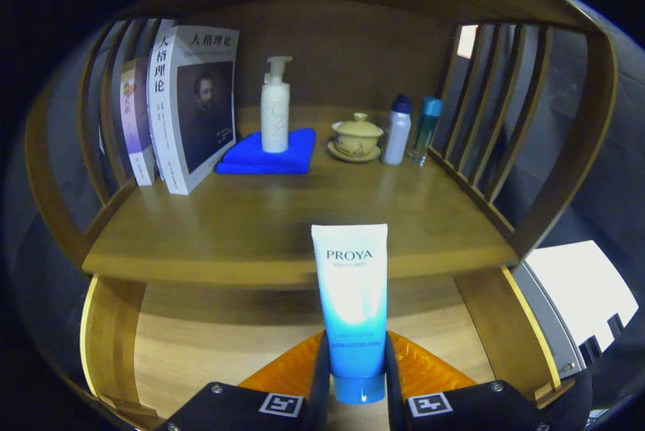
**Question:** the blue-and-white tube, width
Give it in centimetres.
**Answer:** Looks like 3.4 centimeters.

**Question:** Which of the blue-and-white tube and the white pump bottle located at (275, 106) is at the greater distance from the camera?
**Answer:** It would be the white pump bottle.

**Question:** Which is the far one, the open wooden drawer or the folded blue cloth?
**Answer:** I'd go with the folded blue cloth.

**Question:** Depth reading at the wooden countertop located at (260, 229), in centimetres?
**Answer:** Estimated at 23.5 centimeters.

